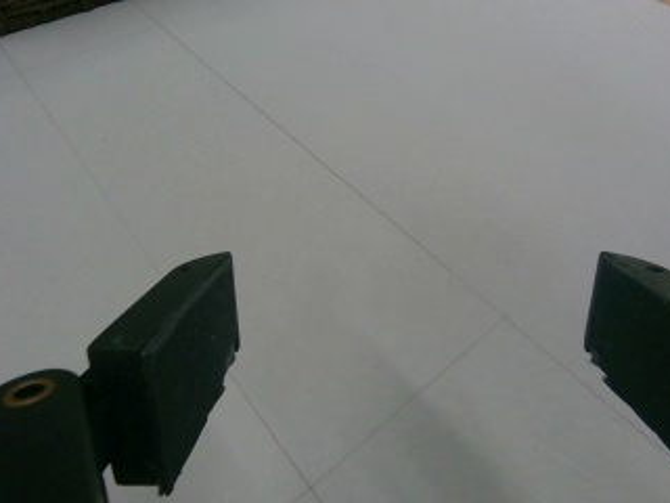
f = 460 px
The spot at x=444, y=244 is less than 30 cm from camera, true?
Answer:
yes
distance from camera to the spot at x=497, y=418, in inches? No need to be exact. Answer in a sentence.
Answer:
The spot at x=497, y=418 lies at roughly 6 in from the camera.
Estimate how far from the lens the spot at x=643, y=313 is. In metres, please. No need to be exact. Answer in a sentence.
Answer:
The spot at x=643, y=313 lies at roughly 0.08 m from the camera.
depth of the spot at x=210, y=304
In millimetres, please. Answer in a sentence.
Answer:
The estimated depth of the spot at x=210, y=304 from the camera is 84 mm.
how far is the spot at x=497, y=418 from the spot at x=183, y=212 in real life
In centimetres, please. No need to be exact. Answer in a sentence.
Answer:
The estimated distance from the spot at x=497, y=418 to the spot at x=183, y=212 is 16 cm.
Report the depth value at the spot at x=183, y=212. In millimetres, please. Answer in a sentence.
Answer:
From where the picture was taken, the spot at x=183, y=212 is about 215 mm away.
